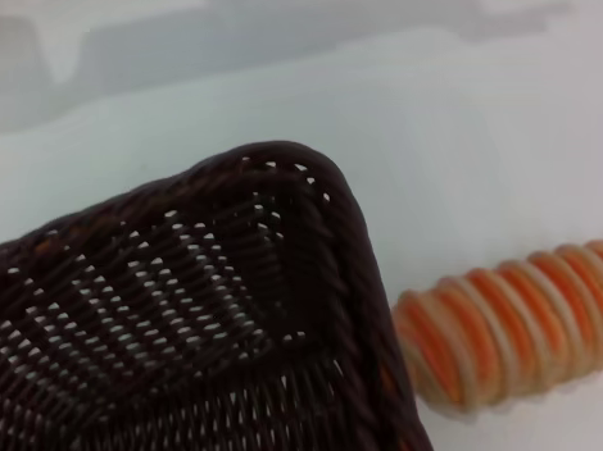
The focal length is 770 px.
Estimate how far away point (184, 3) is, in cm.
48.5
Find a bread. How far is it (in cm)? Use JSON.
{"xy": [508, 322], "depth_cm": 33.4}
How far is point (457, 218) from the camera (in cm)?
41.2
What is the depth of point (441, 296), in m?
0.345
